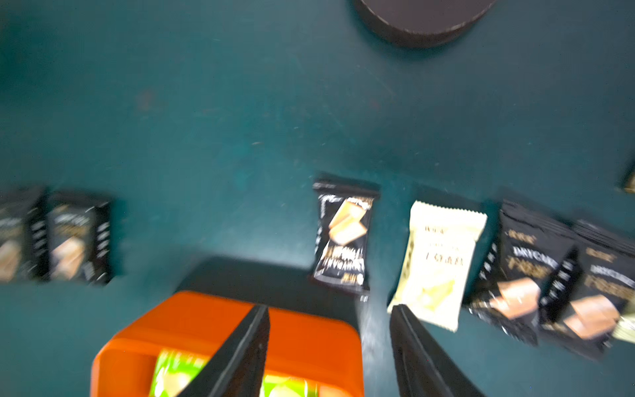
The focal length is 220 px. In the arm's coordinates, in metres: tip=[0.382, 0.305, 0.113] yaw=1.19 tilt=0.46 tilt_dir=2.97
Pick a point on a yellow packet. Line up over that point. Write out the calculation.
Yellow packet: pixel (440, 261)
Spot straight below the gripper: (330, 260)
Error right in the picture ≈ 0.085 m
Error up in the picture ≈ 0.002 m
Picture right, in the arm's axes = (cos(yaw), sin(yaw)) = (cos(1.19), sin(1.19)) = (0.372, 0.928)
Picture up, in the arm's axes = (-sin(yaw), cos(yaw)) = (-0.928, 0.372)
Move = error right × picture right + error up × picture up = 0.085 × (0.372, 0.928) + 0.002 × (-0.928, 0.372) = (0.030, 0.080) m
New position = tip + move = (0.382, 0.305) + (0.030, 0.080) = (0.412, 0.385) m
Distance to move = √(0.030² + 0.080²) = 0.085 m
Lined up before moving (within 0.02 m)? 0.085 ≥ 0.02, so no
